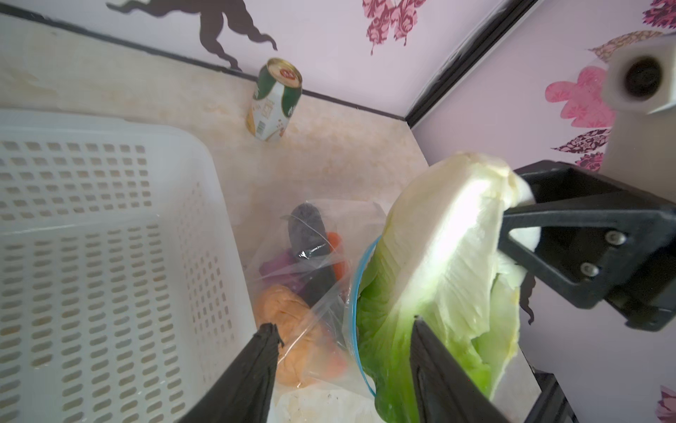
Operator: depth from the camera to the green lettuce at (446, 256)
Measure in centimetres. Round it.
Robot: around 13cm
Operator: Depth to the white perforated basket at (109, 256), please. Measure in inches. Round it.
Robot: around 9in
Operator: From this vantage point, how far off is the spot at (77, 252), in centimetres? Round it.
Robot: around 23cm
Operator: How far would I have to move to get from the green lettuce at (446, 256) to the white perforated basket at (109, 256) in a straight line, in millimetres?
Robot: around 311mm
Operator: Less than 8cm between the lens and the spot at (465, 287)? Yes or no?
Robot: no
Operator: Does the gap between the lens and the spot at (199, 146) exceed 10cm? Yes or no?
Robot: yes
